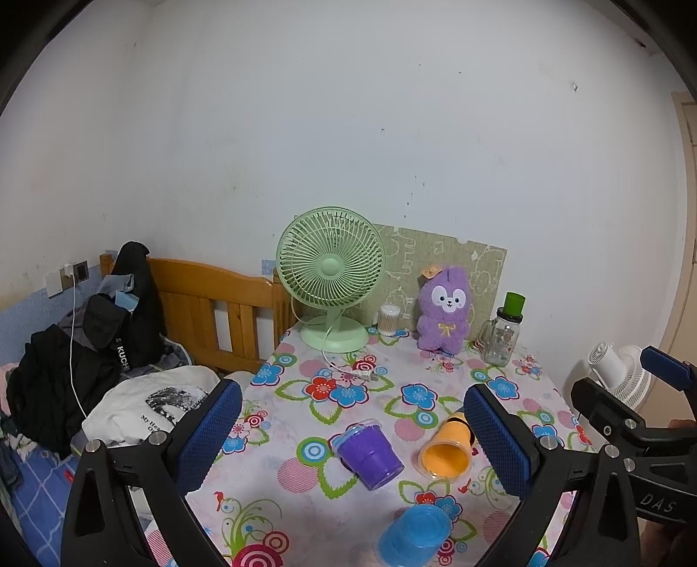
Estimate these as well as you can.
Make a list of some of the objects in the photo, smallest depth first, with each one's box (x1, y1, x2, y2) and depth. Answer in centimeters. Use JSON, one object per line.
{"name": "purple plastic cup", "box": [331, 420, 404, 491], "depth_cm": 30.0}
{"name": "orange plastic cup", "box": [418, 410, 475, 480], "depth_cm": 33.3}
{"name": "green desk fan", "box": [276, 207, 385, 353], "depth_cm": 49.5}
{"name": "glass jar", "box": [480, 307, 522, 366], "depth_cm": 58.8}
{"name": "purple plush toy", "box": [417, 266, 471, 355], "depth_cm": 63.6}
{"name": "cotton swab container", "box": [377, 304, 401, 337], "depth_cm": 70.0}
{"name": "wooden bed headboard", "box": [149, 258, 296, 373], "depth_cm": 76.9}

